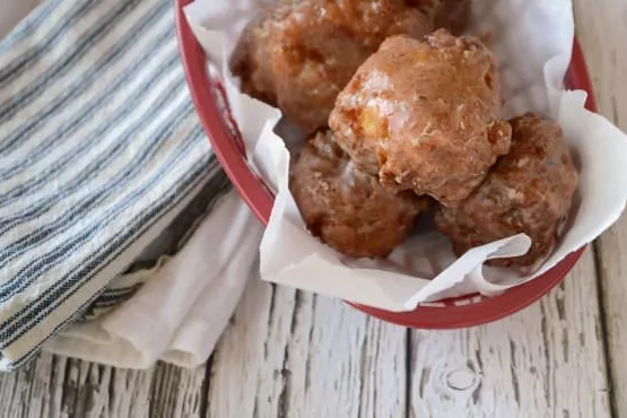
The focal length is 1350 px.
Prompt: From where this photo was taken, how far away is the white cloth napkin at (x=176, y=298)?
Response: around 20.6 in

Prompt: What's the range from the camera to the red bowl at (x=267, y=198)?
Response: around 19.7 in

